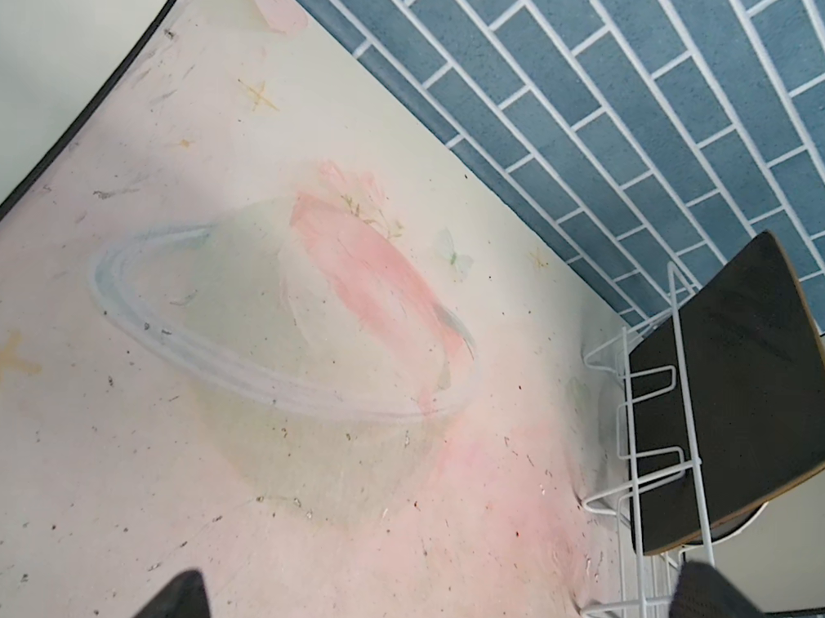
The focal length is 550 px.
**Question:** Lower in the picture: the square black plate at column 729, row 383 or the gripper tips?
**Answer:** the gripper tips

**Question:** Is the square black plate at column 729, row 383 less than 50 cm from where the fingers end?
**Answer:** yes

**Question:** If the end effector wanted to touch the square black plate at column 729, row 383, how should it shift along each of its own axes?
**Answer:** 22.8 cm right, then 17.4 cm down, then 28.0 cm forward

